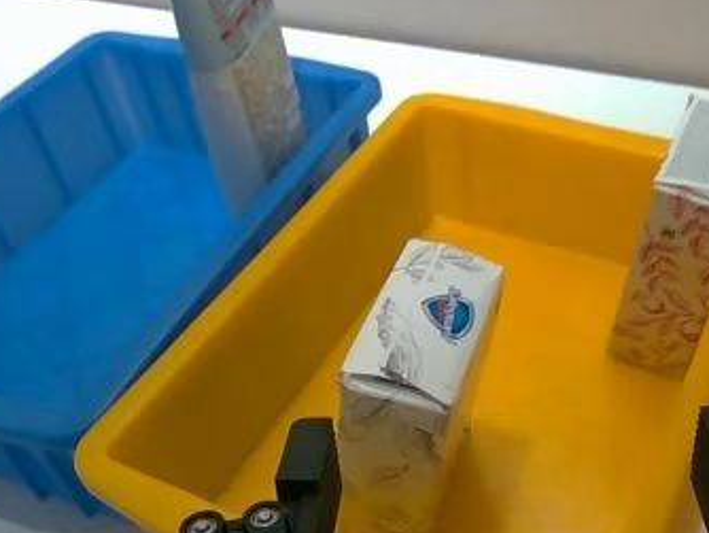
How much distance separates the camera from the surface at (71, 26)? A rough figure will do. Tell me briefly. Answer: About 63 centimeters.
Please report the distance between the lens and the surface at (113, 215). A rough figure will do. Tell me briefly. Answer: 46 centimeters, roughly.
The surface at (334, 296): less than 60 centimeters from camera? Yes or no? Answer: yes
